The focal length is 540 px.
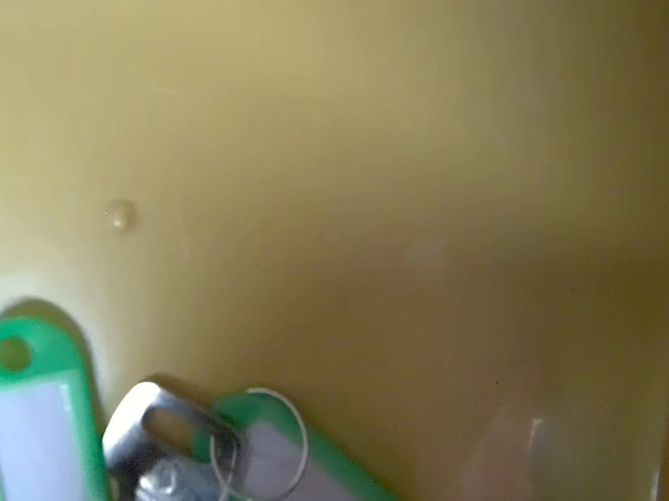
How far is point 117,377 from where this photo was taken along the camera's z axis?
0.091 metres

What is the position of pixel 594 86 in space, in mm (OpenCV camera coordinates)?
(40, -24, 94)

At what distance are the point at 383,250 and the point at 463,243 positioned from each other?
13 millimetres

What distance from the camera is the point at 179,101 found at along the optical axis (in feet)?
0.276

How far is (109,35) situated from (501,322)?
0.079 metres

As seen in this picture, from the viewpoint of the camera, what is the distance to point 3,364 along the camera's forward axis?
83 millimetres

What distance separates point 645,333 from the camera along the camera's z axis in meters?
0.104

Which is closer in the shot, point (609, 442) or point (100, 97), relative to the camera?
point (100, 97)

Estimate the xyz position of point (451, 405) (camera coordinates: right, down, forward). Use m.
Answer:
(0.020, 0.026, 0.101)

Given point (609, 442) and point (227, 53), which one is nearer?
point (227, 53)

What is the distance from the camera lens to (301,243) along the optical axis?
0.301 ft

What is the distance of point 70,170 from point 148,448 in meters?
0.047

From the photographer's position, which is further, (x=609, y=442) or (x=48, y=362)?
(x=609, y=442)

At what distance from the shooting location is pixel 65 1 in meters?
0.079

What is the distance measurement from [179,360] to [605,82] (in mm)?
81

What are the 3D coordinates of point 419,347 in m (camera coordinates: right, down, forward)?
(0.014, 0.016, 0.099)

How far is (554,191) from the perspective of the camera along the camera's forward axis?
0.096 meters

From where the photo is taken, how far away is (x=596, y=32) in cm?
9.2

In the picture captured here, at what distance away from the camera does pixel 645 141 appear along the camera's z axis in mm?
97

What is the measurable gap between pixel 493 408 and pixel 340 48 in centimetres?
6.4
